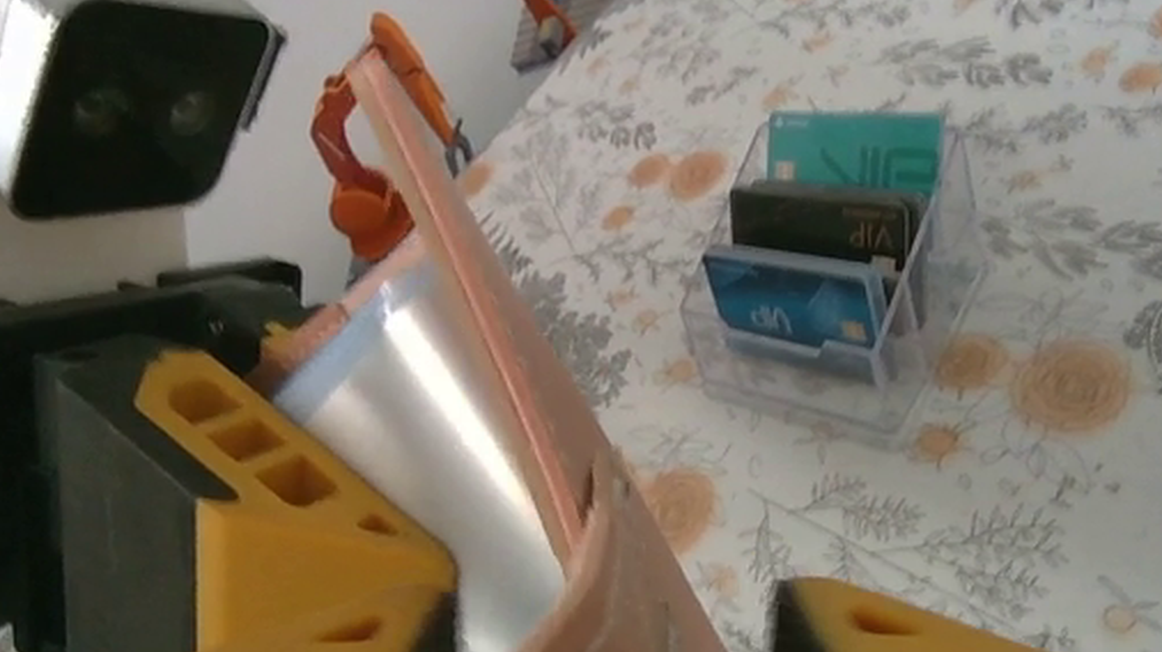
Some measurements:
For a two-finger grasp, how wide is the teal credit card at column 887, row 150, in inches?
Probably around 1.2 inches.

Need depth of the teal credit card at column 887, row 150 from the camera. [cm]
That's 38.0 centimeters.

